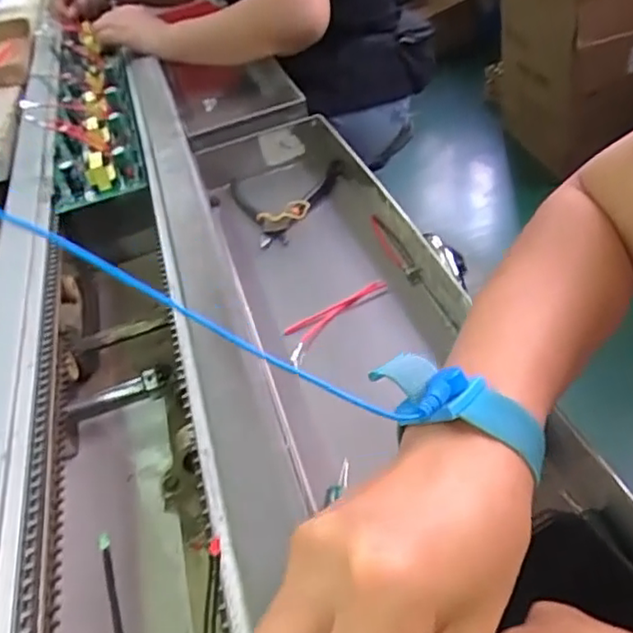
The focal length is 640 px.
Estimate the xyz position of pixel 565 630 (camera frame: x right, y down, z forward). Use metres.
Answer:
(0.091, 0.115, 0.232)

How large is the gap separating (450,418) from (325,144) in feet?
1.77

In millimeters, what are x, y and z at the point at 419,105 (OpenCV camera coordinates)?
(321, -656, 1978)

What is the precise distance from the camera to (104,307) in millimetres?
731

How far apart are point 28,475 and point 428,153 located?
6.010 ft

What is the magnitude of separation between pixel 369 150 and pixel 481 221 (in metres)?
0.78

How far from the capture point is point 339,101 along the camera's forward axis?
1063 mm

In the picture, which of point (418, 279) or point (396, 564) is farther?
point (418, 279)

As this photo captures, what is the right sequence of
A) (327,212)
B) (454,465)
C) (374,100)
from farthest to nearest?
(374,100) → (327,212) → (454,465)

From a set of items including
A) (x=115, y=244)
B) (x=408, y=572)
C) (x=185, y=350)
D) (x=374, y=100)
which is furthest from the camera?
(x=374, y=100)

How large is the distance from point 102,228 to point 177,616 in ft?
1.52

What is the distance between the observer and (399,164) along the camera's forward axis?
189.5 cm

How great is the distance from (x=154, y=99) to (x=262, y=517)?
63.6 cm

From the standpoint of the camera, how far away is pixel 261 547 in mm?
316

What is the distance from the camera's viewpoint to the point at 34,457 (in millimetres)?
413

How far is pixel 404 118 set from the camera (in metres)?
1.22

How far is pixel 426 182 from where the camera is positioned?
2.04 meters

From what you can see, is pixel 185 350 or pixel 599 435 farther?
pixel 599 435

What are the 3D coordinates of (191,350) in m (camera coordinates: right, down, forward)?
(-0.086, 0.023, 0.440)

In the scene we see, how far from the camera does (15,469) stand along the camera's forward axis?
1.305ft

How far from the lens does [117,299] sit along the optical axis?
72.4cm

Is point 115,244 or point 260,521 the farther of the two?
point 115,244

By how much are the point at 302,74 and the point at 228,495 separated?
753 millimetres
